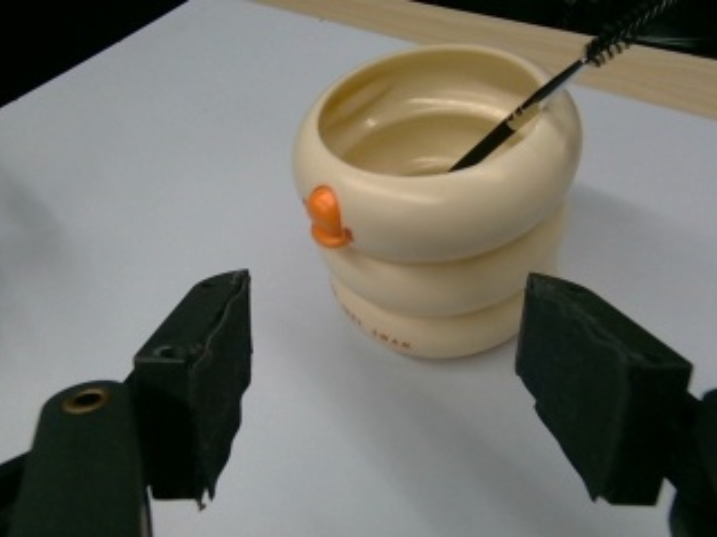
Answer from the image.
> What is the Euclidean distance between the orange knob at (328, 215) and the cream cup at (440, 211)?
approx 0.036 m
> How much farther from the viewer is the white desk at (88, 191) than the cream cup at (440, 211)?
Roughly 0.201 m.
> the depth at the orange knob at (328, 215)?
About 0.161 m.
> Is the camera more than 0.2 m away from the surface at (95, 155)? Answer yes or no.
yes
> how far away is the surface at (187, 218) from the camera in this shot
Looks like 0.312 m.
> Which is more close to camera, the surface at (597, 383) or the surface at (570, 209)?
The surface at (597, 383), by the look of it.
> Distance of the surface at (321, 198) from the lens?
Its depth is about 0.161 m.
